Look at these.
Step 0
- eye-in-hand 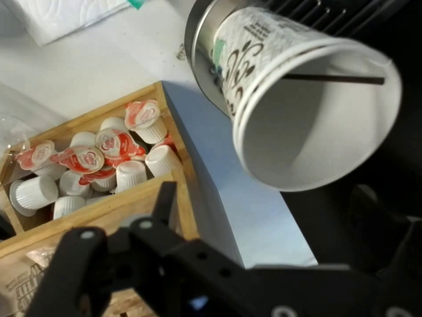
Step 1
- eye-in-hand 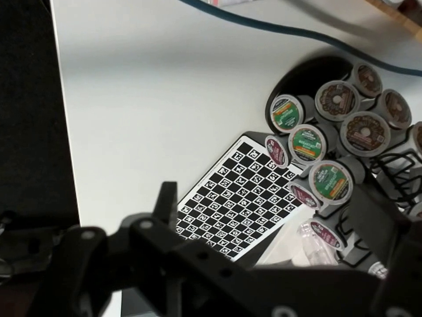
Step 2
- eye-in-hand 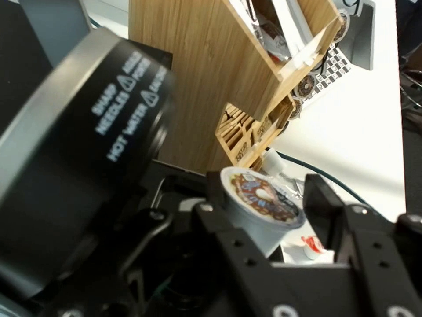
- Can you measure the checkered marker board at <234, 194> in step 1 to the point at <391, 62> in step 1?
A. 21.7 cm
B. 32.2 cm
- B
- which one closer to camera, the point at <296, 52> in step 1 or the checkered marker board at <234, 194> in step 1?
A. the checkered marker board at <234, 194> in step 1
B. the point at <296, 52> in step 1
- B
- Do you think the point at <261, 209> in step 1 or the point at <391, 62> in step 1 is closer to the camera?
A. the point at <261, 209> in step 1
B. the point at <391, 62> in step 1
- B
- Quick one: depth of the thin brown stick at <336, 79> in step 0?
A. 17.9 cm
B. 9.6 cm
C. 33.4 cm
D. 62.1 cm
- A
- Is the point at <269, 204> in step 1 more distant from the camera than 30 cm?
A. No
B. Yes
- B
